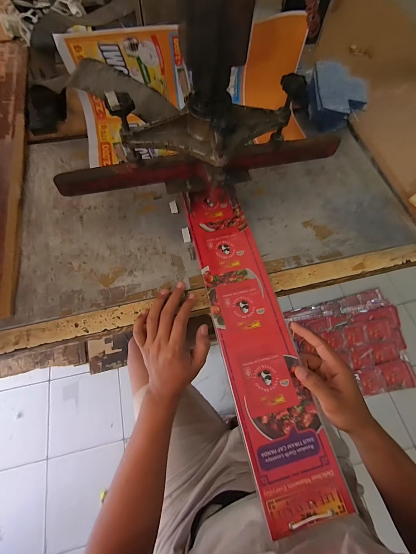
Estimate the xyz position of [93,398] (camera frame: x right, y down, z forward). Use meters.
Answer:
(-0.515, 0.549, 1.175)

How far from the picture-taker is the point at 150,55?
512 mm

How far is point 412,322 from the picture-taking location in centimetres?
141.0

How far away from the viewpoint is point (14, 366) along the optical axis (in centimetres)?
119.5

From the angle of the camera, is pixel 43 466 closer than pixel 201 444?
No

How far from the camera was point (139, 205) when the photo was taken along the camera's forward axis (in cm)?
49.0

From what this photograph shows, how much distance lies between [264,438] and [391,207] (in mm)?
480

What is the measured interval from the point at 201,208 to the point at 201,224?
0.04 meters

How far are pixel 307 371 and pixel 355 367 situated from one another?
43.09 inches

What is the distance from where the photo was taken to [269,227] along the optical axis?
482 millimetres

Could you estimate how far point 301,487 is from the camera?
32.2 centimetres

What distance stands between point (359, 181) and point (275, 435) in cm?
49.9

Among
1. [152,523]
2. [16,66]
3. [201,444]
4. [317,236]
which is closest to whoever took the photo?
[152,523]

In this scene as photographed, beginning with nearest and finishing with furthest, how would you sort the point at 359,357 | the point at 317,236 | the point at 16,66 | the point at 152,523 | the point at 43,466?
the point at 152,523, the point at 317,236, the point at 16,66, the point at 43,466, the point at 359,357

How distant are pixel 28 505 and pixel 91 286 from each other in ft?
3.86

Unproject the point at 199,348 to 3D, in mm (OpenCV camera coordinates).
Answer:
(-13, 107, 389)

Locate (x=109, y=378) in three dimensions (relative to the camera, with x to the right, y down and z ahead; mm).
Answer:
(-457, 471, 1208)

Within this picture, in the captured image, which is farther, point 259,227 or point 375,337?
point 375,337

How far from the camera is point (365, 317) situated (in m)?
1.27

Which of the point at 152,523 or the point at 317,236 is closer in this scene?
the point at 152,523

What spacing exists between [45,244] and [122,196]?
16.3 centimetres

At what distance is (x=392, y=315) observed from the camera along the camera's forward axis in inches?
50.11

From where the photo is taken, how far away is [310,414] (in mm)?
356
